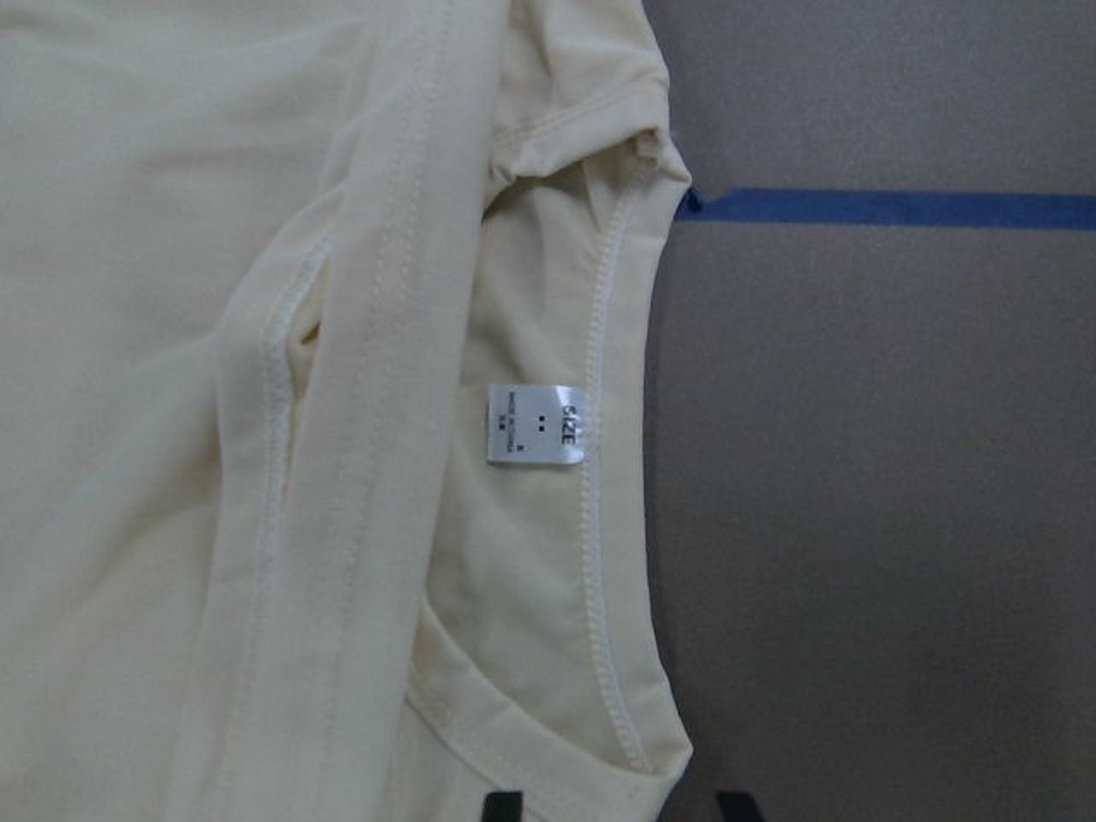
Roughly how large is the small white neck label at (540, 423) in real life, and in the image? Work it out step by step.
True size ≈ 2.4 cm
Opposite edges: (488, 423), (583, 423)
Size in the image = 583 - 488 = 95 px
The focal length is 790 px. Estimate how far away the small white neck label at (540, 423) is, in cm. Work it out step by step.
Depth = focal length · true size / size in the image = 790 · 2.4 / 95 = 20.0 cm
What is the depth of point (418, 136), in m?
0.214
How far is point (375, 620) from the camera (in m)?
0.188
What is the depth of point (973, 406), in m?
0.202
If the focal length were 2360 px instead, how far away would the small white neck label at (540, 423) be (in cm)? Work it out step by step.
Depth = focal length · true size / size in the image = 2360 · 2.4 / 95 = 59.6 cm
